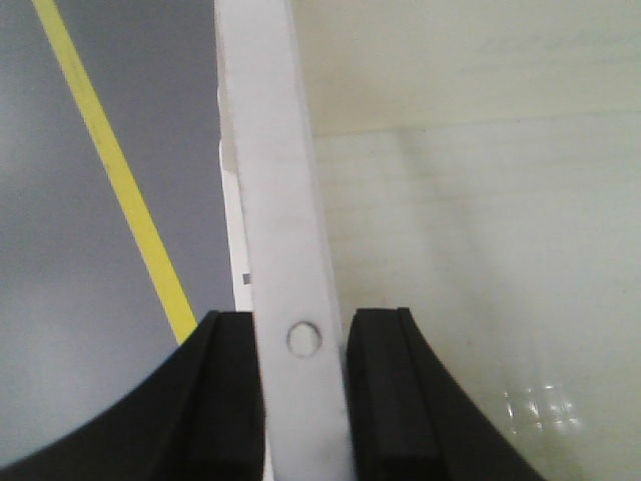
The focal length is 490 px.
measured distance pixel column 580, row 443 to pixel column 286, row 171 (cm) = 29.4
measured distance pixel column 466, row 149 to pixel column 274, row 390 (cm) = 32.8
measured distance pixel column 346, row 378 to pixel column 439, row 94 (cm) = 25.4
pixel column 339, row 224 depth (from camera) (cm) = 33.4
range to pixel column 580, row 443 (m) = 0.299
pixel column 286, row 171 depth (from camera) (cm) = 10.5
